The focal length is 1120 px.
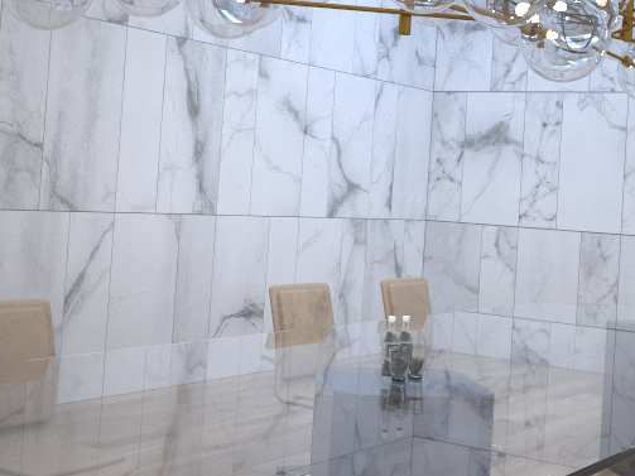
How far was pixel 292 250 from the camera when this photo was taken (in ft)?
30.1

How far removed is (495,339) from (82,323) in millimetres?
3234

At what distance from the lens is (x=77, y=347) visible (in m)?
7.46

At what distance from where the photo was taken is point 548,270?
10039 mm

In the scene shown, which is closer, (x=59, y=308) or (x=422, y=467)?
(x=422, y=467)

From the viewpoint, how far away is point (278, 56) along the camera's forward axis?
8.84 m

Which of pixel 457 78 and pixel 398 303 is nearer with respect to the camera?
pixel 398 303

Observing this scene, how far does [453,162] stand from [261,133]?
255 cm

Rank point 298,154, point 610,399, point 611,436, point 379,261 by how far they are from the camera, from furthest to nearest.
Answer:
point 379,261, point 298,154, point 610,399, point 611,436

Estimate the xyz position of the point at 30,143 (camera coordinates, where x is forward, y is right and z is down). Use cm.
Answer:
(702, -175, -59)

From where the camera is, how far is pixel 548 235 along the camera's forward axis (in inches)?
395

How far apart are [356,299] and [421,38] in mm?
2575

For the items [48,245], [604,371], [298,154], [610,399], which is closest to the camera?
[610,399]

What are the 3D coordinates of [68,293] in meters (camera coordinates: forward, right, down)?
(7.36, -1.58, 0.35)

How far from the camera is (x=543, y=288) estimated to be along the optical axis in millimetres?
10065

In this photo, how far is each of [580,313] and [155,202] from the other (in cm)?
305

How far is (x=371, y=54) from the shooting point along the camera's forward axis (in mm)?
9871

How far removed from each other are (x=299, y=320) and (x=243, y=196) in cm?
305

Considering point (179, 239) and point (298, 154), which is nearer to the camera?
point (179, 239)

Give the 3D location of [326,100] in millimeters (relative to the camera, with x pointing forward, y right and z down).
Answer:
(9382, 74, -1156)

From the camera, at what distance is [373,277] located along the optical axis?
33.3 feet

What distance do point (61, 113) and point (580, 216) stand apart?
481cm

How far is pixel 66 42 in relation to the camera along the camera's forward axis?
716 centimetres
